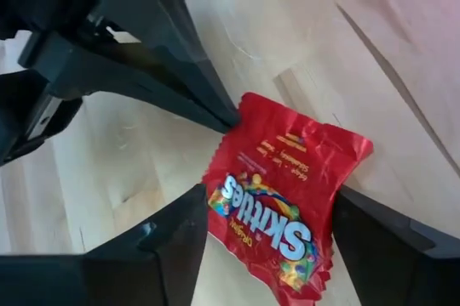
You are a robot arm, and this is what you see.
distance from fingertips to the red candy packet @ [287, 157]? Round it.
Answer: 2 cm
